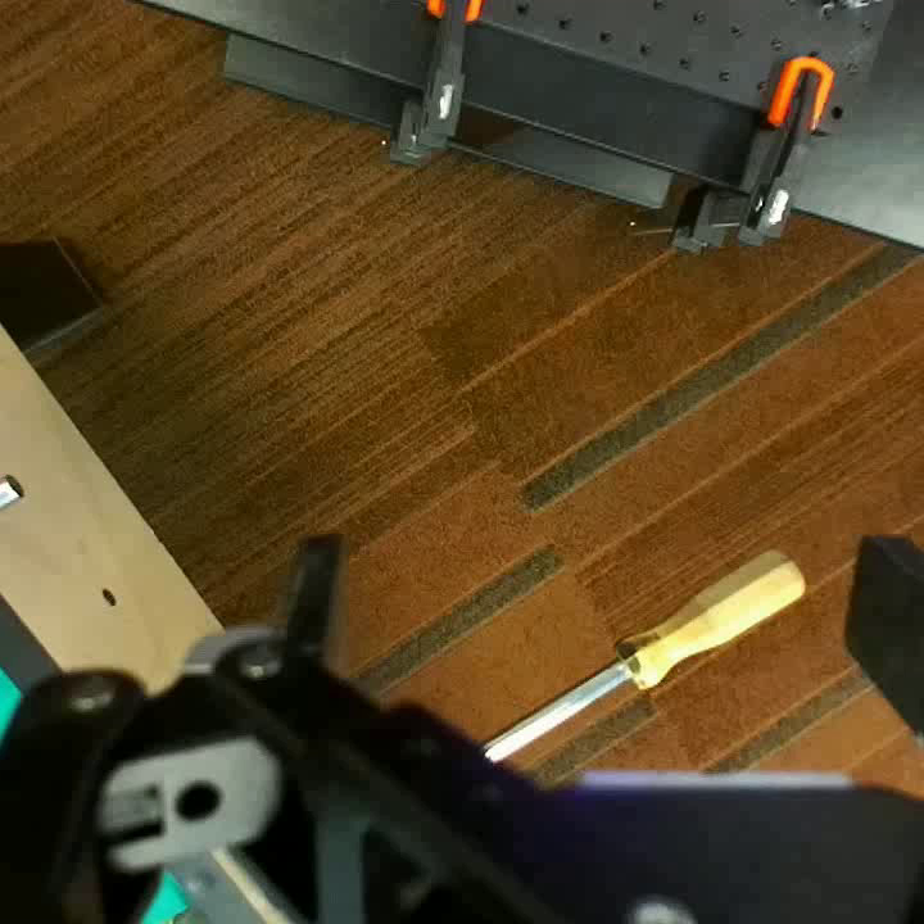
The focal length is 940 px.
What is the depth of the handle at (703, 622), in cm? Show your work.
Actual size ≈ 12.1 cm
Edges: (629, 669), (796, 566)
Size in the image = √((796 − 629)² + (669 − 566)²) = 196 px
Depth = focal length × actual size ÷ size in the image = 940 × 12.1 ÷ 196 = 58.0 cm
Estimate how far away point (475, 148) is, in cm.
122.5
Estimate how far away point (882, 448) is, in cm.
148.0
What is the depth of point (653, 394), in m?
1.412
